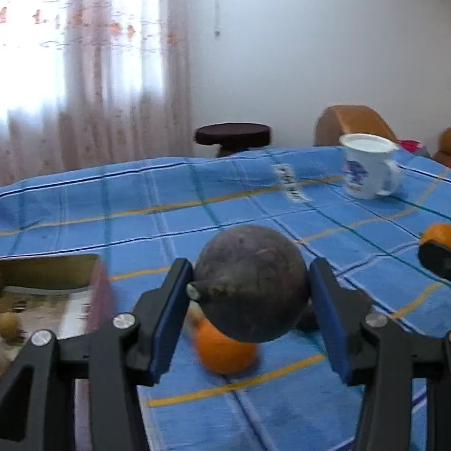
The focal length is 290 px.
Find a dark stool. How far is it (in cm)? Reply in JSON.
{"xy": [233, 137], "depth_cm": 211.7}
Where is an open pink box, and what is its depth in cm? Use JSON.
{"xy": [21, 323], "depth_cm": 19.6}
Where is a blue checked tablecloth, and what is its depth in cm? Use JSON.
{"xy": [354, 247], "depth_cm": 33.4}
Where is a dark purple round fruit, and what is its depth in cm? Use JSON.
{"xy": [252, 289], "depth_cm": 9.6}
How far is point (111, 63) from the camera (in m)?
1.46
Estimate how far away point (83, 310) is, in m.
0.23
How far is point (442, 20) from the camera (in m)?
1.96
